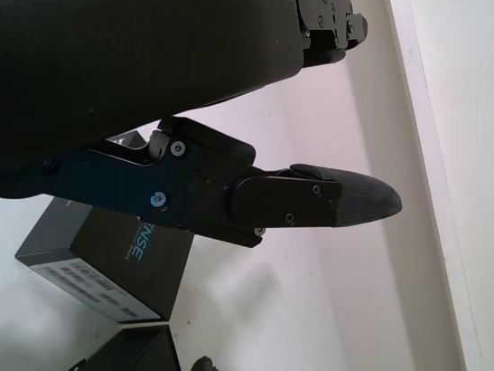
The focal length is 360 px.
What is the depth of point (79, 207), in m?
0.171
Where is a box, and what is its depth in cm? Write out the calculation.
Location: (120, 262)
Endpoints: (25, 240), (179, 284)
Apparent span = √((179 − 25)² + (284 − 240)²) = 160 px
Real span ≈ 8.6 cm
Distance = focal length × real span / apparent span = 360 × 8.6 / 160 = 19.4 cm
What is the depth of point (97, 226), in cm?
16.8
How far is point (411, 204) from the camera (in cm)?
51.4
